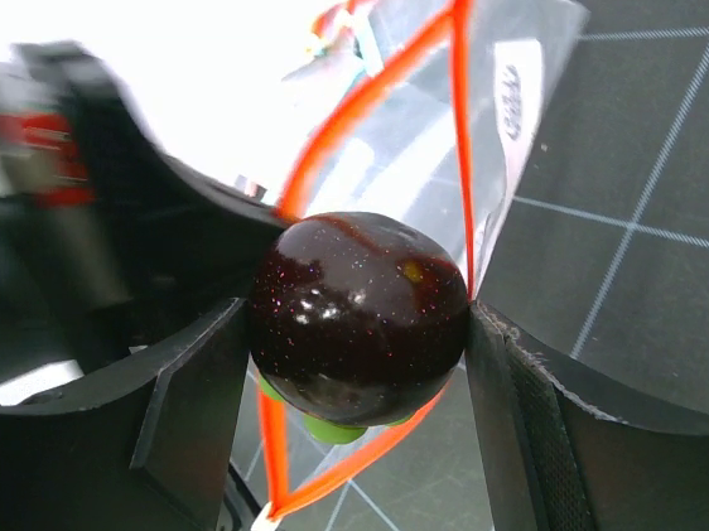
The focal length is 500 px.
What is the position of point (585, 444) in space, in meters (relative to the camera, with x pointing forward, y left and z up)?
(0.069, -0.033, -0.025)

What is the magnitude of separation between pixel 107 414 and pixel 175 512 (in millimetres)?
34

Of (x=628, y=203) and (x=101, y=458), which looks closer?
(x=101, y=458)

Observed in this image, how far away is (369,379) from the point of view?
0.119 meters

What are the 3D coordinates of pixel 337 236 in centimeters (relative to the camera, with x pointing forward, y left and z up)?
(13.0, 0.4, 0.8)

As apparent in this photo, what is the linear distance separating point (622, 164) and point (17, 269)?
0.886ft

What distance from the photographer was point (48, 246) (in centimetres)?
10.2

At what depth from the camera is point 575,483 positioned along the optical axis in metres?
0.072

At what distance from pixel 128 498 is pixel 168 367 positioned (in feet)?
0.079

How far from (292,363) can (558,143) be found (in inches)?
9.35

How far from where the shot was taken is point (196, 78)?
65.4cm

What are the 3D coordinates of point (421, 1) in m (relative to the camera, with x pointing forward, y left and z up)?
(0.421, -0.059, 0.229)

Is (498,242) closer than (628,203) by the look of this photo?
No

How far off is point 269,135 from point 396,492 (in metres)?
0.355

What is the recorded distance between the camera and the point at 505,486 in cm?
10.6

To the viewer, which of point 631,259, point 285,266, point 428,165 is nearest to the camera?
point 285,266

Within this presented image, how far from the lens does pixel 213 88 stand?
0.649 meters

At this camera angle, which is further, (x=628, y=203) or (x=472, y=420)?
(x=472, y=420)

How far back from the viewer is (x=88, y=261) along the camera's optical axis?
10.9 centimetres

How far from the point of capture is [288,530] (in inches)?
14.45

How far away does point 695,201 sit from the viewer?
0.229 meters

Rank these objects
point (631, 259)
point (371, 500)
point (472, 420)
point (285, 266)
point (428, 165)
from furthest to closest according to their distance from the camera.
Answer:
point (428, 165), point (371, 500), point (472, 420), point (631, 259), point (285, 266)

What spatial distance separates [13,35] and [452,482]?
61.8cm
